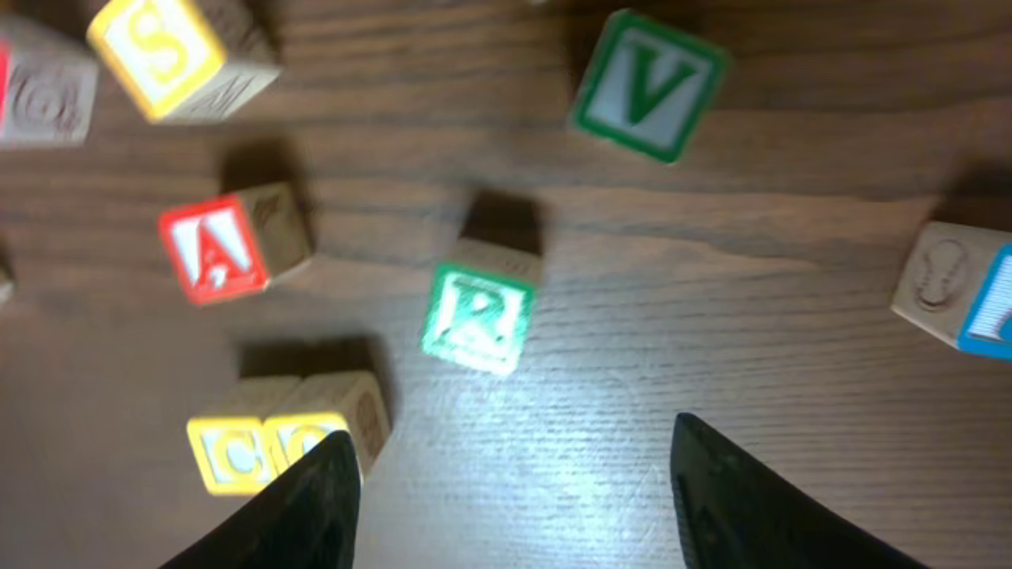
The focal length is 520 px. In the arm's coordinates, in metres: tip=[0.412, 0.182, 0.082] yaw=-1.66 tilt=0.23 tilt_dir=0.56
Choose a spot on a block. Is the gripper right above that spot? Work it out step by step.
Block: pixel (655, 71)
Spot straight below the gripper: (538, 320)
Gap right in the image ≈ 0.029 m
Gap up in the image ≈ 0.077 m
Image right, in the arm's axes = (cos(yaw), sin(yaw)) = (cos(-1.66), sin(-1.66)) = (-0.089, -0.996)
Image up, in the arm's axes = (-sin(yaw), cos(yaw)) = (0.996, -0.089)
Move = gap right × image right + gap up × image up = 0.029 × (-0.089, -0.996) + 0.077 × (0.996, -0.089) = (0.074, -0.036) m
Goal = tip + move = (0.412, 0.182) + (0.074, -0.036) = (0.486, 0.146) m
Length of the move = √(0.074² + (-0.036)²) = 0.082 m
Lined up (within 0.02 m)? 0.082 ≥ 0.02, so no
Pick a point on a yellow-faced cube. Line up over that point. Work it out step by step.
Yellow-faced cube: pixel (230, 443)
Spot straight below the gripper: (538, 320)
Gap right in the image ≈ -0.104 m
Gap up in the image ≈ -0.040 m
Image right, in the arm's axes = (cos(yaw), sin(yaw)) = (cos(-1.66), sin(-1.66)) = (-0.089, -0.996)
Image up, in the arm's axes = (-sin(yaw), cos(yaw)) = (0.996, -0.089)
Move = gap right × image right + gap up × image up = -0.104 × (-0.089, -0.996) + (-0.040) × (0.996, -0.089) = (-0.031, 0.107) m
Goal = tip + move = (0.412, 0.182) + (-0.031, 0.107) = (0.381, 0.289) m
Length of the move = √((-0.031)² + 0.107²) = 0.111 m
Lined up to begin with (within 0.02 m)? 0.111 ≥ 0.02, so no
